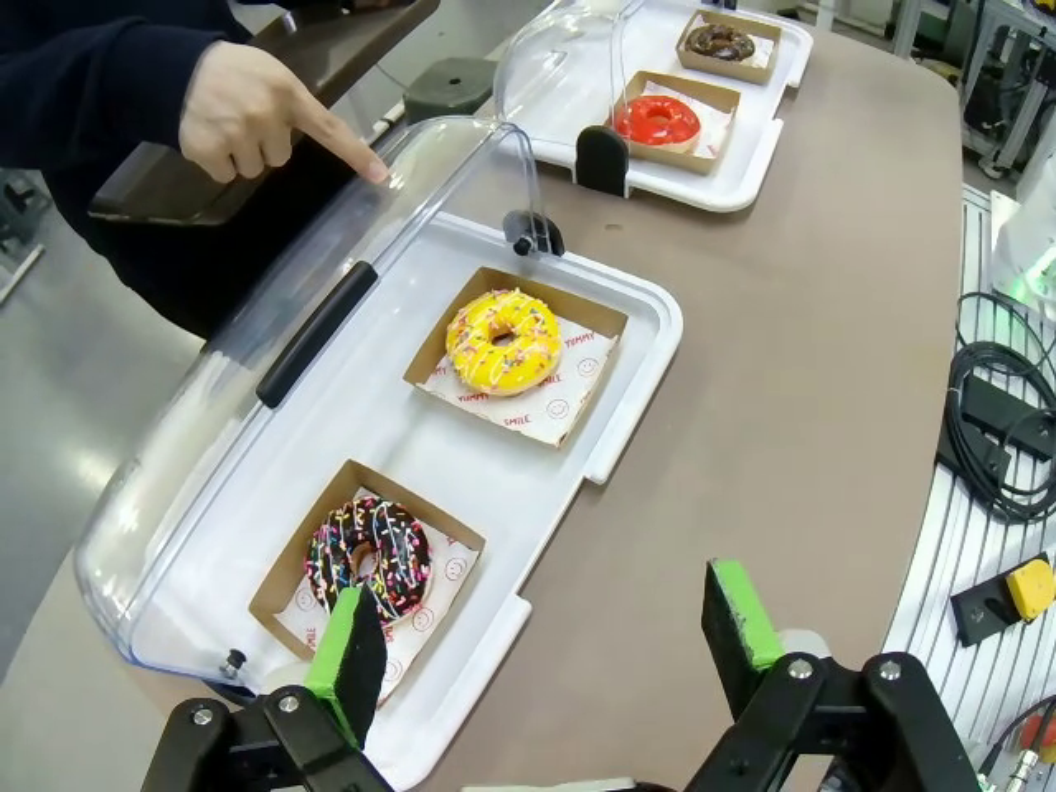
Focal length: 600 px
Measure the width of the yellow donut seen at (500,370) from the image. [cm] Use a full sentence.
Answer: From the image, the width of the yellow donut seen at (500,370) is estimated at 9.0 centimetres.
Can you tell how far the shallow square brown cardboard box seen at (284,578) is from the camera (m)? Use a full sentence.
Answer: The distance from the camera to the shallow square brown cardboard box seen at (284,578) is 0.416 metres.
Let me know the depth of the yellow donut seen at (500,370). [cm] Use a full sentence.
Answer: In this image, the depth of the yellow donut seen at (500,370) is roughly 46.4 centimetres.
